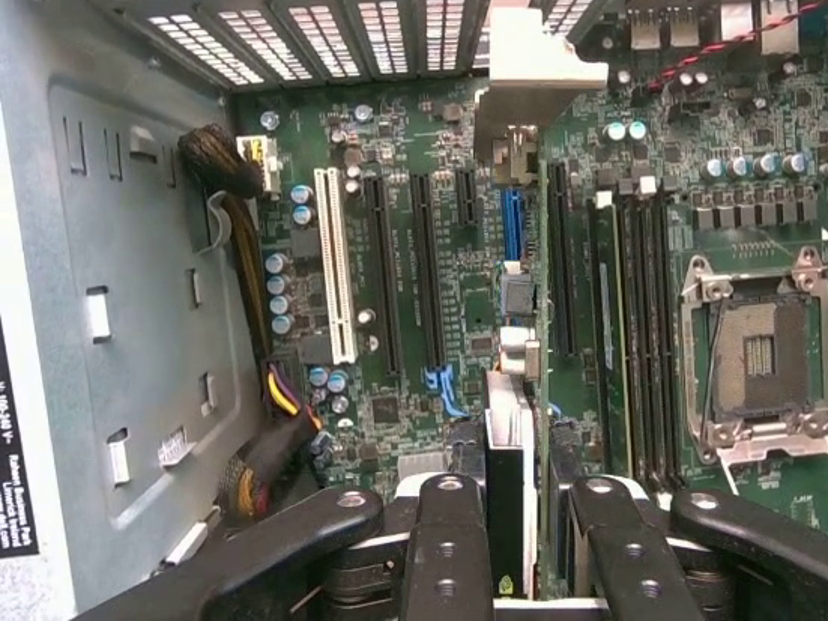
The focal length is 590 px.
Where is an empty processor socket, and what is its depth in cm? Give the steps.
Pixel: (759, 351)
Edges: (751, 274), (766, 451)
Size in the image = sqrt((766 - 751)**2 + (451 - 274)**2) = 178 px
Actual size ~ 8.5 cm
Distance from the camera = focal length * actual size / size in the image = 590 * 8.5 / 178 = 28.2 cm
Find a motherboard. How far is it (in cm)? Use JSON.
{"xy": [406, 155], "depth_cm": 27.0}
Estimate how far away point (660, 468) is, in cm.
28.5
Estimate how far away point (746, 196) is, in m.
0.282
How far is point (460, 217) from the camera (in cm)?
26.8
